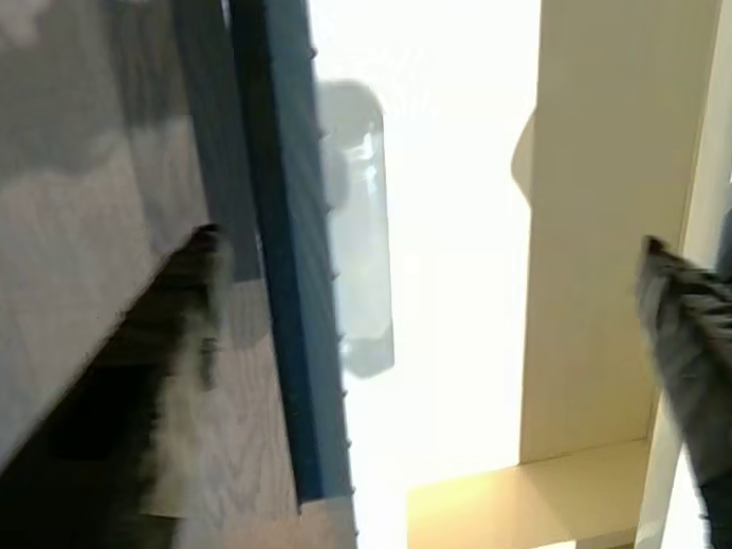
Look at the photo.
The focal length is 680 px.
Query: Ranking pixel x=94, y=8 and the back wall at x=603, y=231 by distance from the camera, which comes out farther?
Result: Pixel x=94, y=8
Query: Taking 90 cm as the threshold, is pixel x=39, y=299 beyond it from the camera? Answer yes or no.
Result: No
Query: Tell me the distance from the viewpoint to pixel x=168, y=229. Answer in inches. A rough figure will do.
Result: About 24 in
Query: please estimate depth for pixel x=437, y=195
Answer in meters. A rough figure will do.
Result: About 0.33 m
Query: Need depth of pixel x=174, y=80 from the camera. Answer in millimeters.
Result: About 572 mm
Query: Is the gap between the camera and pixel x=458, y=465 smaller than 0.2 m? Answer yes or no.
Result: No
